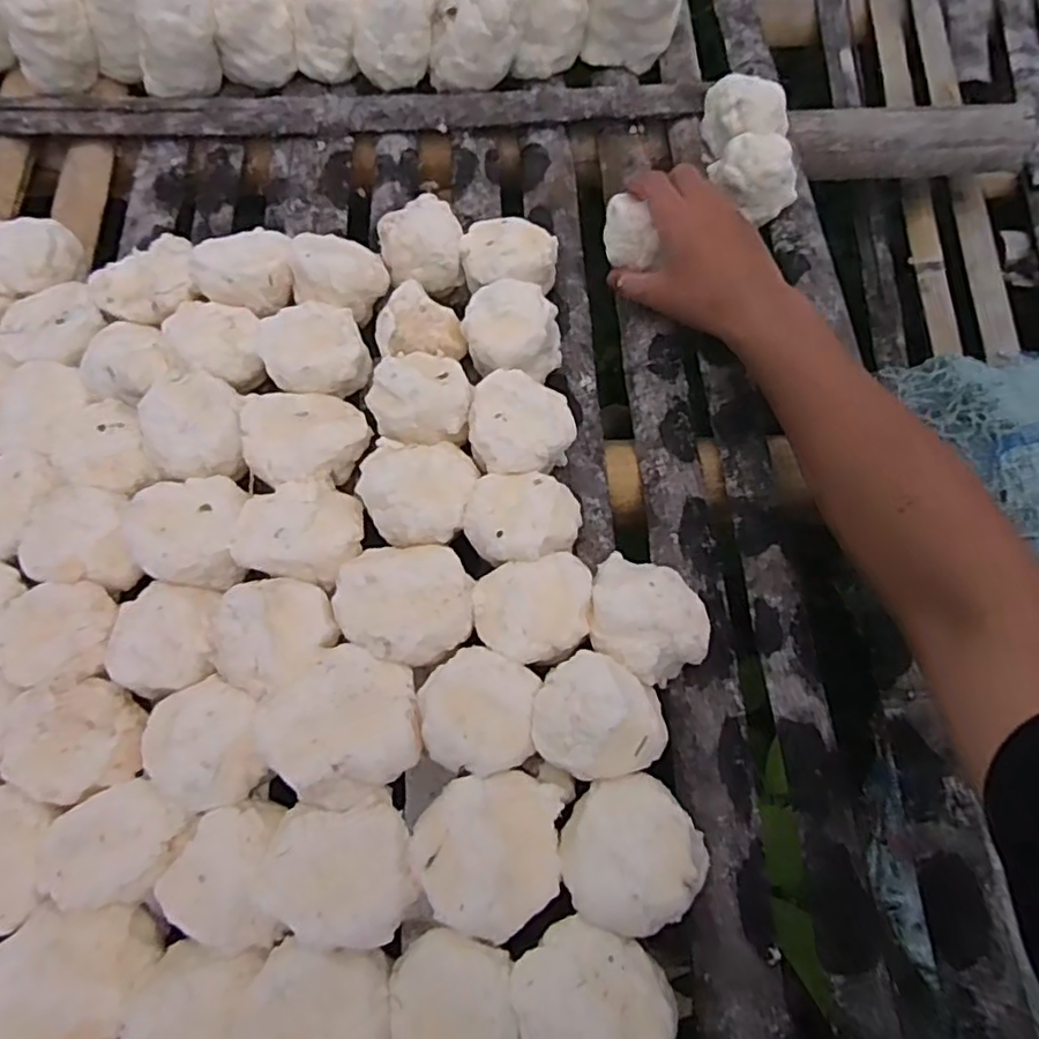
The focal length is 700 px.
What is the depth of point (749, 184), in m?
0.553
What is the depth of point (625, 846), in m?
0.347
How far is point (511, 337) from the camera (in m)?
0.496
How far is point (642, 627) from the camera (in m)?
0.401
